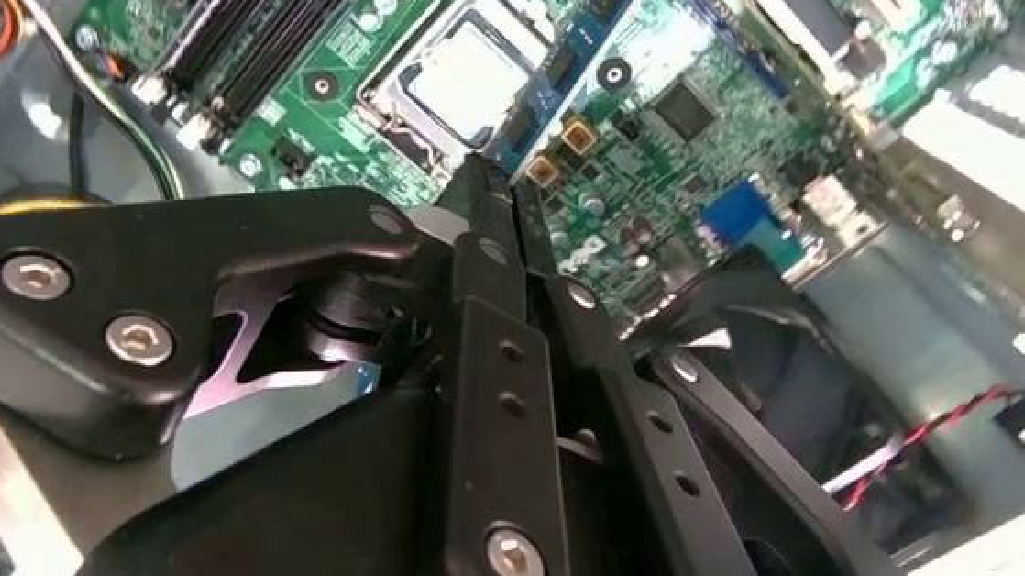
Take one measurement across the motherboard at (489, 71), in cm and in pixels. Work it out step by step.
Real size ≈ 30.4 cm
Edge pixels: (109, 71), (958, 71)
Apparent size = 958 − 109 = 849 px
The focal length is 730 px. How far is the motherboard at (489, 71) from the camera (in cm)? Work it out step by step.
Depth = focal length × real size ÷ apparent size = 730 × 30.4 ÷ 849 = 26.1 cm
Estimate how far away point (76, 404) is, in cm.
6.9
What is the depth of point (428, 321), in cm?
11.4
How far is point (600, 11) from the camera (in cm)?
17.1
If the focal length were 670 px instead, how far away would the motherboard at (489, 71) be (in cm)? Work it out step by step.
Depth = focal length × real size ÷ apparent size = 670 × 30.4 ÷ 849 = 24.0 cm
